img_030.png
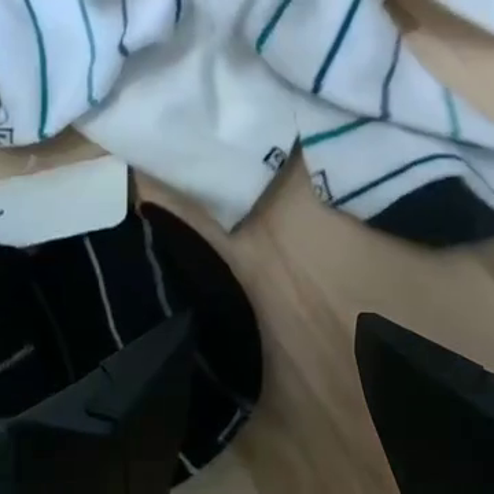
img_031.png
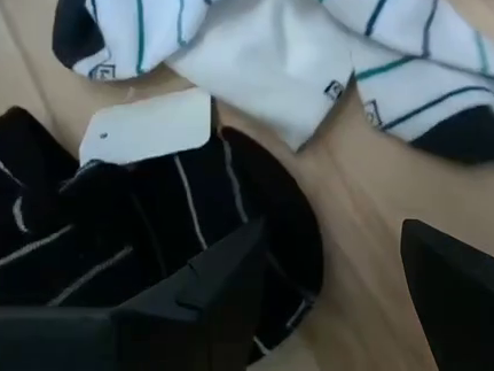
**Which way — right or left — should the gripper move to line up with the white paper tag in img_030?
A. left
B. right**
A

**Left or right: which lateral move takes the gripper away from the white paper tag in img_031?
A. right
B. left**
A

